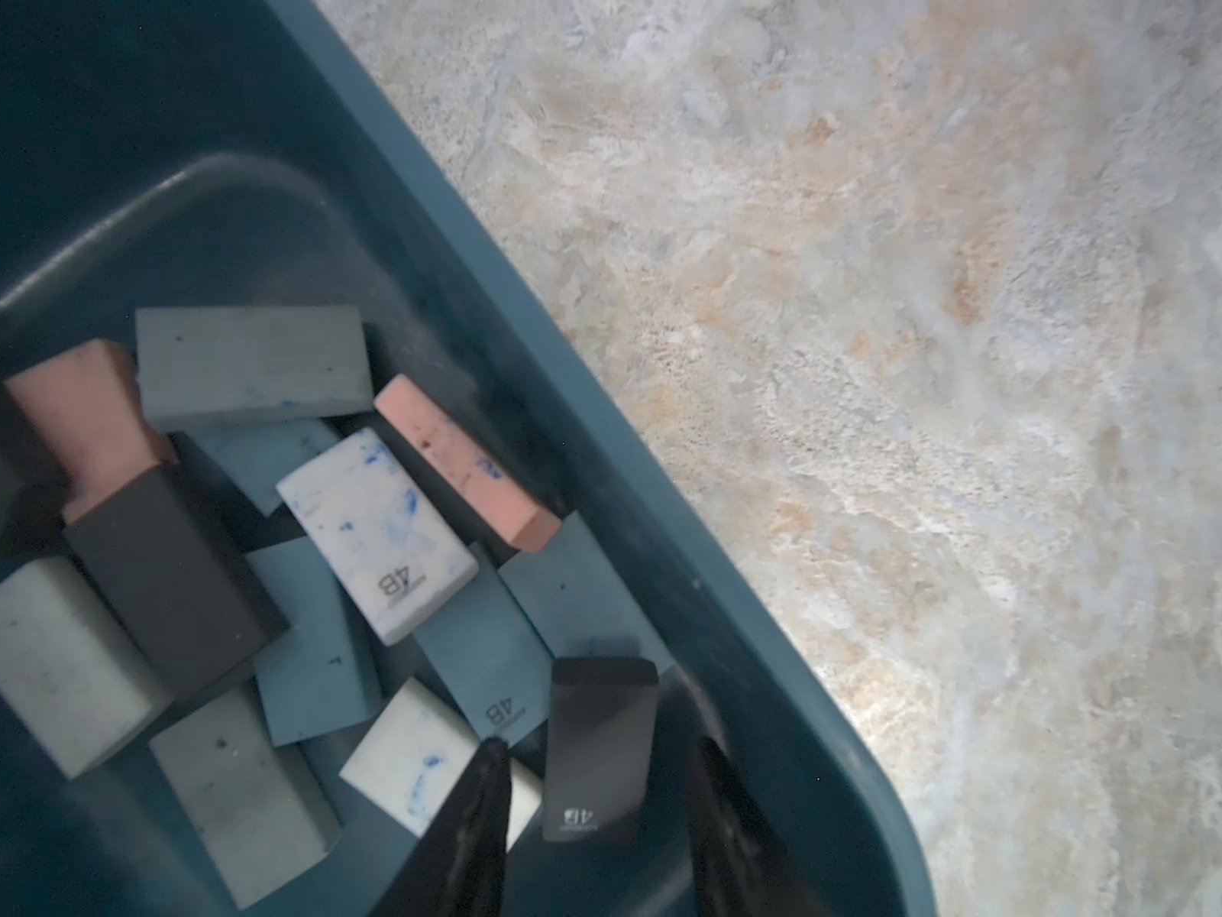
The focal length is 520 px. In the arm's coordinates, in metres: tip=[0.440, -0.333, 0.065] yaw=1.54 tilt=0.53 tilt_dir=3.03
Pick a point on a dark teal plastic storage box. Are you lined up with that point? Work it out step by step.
Dark teal plastic storage box: at (125, 157)
Where the gripper would land: (597, 711)
Error right in the image ≈ -0.111 m
Error up in the image ≈ 0.121 m
Image right, in the arm's axes = (cos(yaw), sin(yaw)) = (cos(1.54), sin(1.54)) = (0.031, 1.000)
Image up, in the arm's axes = (-sin(yaw), cos(yaw)) = (-1.000, 0.031)
Move = error right × image right + error up × image up = -0.111 × (0.031, 1.000) + 0.121 × (-1.000, 0.031) = (-0.124, -0.107) m
Goal = tip + move = (0.440, -0.333) + (-0.124, -0.107) = (0.316, -0.440) m
Distance to move = √((-0.124)² + (-0.107)²) = 0.164 m
Lined up (within 0.02 m)? 0.164 ≥ 0.02, so no
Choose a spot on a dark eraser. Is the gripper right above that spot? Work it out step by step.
Dark eraser: at (166, 565)
Where the gripper would land: (597, 711)
Error right in the image ≈ -0.093 m
Error up in the image ≈ 0.032 m
Image right, in the arm's axes = (cos(yaw), sin(yaw)) = (cos(1.54), sin(1.54)) = (0.031, 1.000)
Image up, in the arm's axes = (-sin(yaw), cos(yaw)) = (-1.000, 0.031)
Move = error right × image right + error up × image up = -0.093 × (0.031, 1.000) + 0.032 × (-1.000, 0.031) = (-0.035, -0.092) m
Goal = tip + move = (0.440, -0.333) + (-0.035, -0.092) = (0.405, -0.425) m
Distance to move = √((-0.035)² + (-0.092)²) = 0.098 m
Lined up (within 0.02 m)? 0.098 ≥ 0.02, so no
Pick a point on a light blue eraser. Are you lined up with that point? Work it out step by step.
Light blue eraser: at (482, 644)
Where the gripper would land: (597, 711)
Error right in the image ≈ -0.027 m
Error up in the image ≈ 0.011 m
Image right, in the arm's axes = (cos(yaw), sin(yaw)) = (cos(1.54), sin(1.54)) = (0.031, 1.000)
Image up, in the arm's axes = (-sin(yaw), cos(yaw)) = (-1.000, 0.031)
Move = error right × image right + error up × image up = -0.027 × (0.031, 1.000) + 0.011 × (-1.000, 0.031) = (-0.012, -0.027) m
Goal = tip + move = (0.440, -0.333) + (-0.012, -0.027) = (0.428, -0.360) m
Distance to move = √((-0.012)² + (-0.027)²) = 0.030 m
Lined up (within 0.02 m)? 0.030 ≥ 0.02, so no
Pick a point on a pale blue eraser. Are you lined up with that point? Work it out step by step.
Pale blue eraser: at (573, 597)
Where the gripper would land: (597, 711)
Error right in the image ≈ -0.005 m
Error up in the image ≈ 0.022 m
Image right, in the arm's axes = (cos(yaw), sin(yaw)) = (cos(1.54), sin(1.54)) = (0.031, 1.000)
Image up, in the arm's axes = (-sin(yaw), cos(yaw)) = (-1.000, 0.031)
Move = error right × image right + error up × image up = -0.005 × (0.031, 1.000) + 0.022 × (-1.000, 0.031) = (-0.022, -0.004) m
Goal = tip + move = (0.440, -0.333) + (-0.022, -0.004) = (0.418, -0.337) m
Distance to move = √((-0.022)² + (-0.004)²) = 0.022 m
Lined up (within 0.02 m)? 0.022 ≥ 0.02, so no
